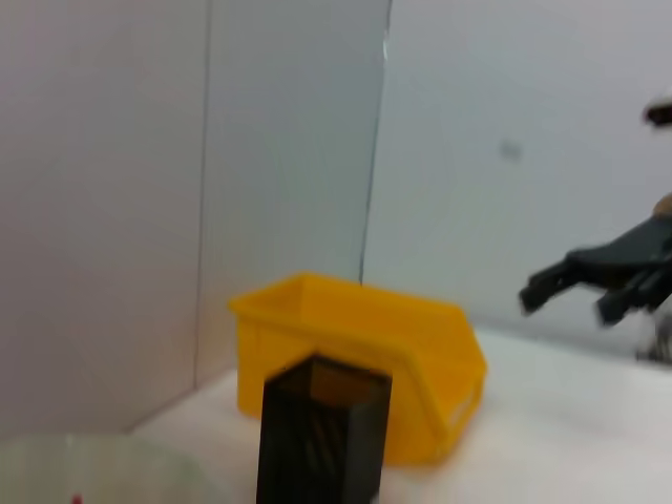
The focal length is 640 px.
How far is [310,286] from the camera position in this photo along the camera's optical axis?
69.4cm

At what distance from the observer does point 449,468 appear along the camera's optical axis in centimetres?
54.1

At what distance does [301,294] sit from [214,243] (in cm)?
11.5

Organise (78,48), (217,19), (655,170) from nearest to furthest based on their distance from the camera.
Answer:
1. (78,48)
2. (217,19)
3. (655,170)

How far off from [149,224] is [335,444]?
253 millimetres

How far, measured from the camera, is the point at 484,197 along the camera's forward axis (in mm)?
914

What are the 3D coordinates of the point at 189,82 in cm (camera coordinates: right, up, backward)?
(-12.4, 15.4, -57.2)

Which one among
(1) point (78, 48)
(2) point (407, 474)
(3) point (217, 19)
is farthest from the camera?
(3) point (217, 19)

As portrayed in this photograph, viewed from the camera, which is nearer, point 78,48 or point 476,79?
point 78,48

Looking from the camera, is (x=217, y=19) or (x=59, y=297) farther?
(x=217, y=19)

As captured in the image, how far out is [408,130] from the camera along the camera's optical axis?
0.939 m

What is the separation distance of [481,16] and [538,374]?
479mm

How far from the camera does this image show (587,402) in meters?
0.673

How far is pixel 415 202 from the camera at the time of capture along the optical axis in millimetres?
959

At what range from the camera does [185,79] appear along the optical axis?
0.567 metres

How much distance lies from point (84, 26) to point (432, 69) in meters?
0.558

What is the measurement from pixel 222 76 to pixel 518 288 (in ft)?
1.754

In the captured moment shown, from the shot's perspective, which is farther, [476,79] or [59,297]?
[476,79]

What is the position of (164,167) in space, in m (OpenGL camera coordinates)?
(-0.144, 0.077, -0.561)

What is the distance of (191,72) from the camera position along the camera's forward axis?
57.3 centimetres

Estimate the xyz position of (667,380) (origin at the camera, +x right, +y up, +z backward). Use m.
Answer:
(0.386, -0.144, -0.738)

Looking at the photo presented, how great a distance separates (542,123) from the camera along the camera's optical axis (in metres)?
0.861

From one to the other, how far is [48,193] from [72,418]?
186 mm
